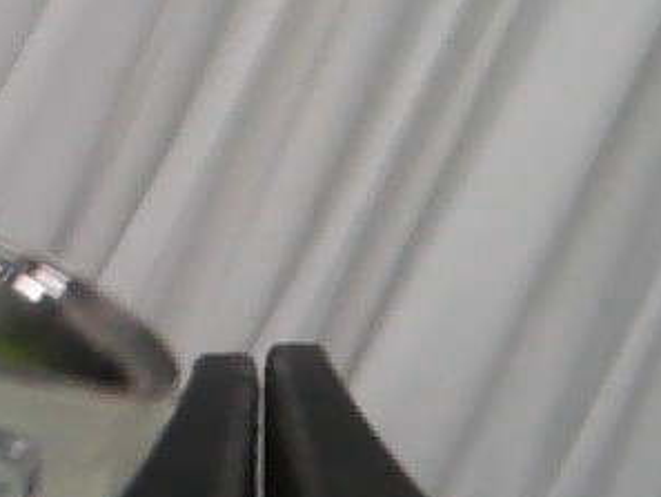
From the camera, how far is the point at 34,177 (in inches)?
30.08

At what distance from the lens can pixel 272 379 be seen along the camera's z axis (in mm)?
108

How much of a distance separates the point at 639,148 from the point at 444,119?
0.17 metres

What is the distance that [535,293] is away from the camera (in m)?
0.90

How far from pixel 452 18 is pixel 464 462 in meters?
0.35

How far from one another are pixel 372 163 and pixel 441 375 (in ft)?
0.58

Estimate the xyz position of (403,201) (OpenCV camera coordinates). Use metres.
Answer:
(0.056, -0.036, 0.854)

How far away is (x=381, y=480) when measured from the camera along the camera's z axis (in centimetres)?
9.1

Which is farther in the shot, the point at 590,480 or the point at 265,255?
the point at 590,480

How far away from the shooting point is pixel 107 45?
76.9 cm

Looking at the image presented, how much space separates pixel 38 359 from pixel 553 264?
0.50 metres

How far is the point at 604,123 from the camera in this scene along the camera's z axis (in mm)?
865

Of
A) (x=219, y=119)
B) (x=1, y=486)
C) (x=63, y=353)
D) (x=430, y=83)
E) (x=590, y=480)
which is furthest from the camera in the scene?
(x=590, y=480)

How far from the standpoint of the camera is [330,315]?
2.798ft

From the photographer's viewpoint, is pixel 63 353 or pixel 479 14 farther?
pixel 479 14

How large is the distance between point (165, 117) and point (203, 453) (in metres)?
0.71

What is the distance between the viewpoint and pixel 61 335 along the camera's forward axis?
51.1cm

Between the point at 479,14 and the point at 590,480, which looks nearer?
the point at 479,14

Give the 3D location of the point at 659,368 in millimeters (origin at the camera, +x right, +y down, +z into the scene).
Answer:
(273, 98, 956)

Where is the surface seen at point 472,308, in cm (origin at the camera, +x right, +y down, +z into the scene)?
(10.9, 4.6, 86.7)

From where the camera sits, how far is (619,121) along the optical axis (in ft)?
2.96

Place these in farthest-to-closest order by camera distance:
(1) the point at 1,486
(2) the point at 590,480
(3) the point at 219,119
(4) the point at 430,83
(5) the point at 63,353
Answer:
1. (2) the point at 590,480
2. (4) the point at 430,83
3. (3) the point at 219,119
4. (5) the point at 63,353
5. (1) the point at 1,486

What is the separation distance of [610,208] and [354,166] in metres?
0.23
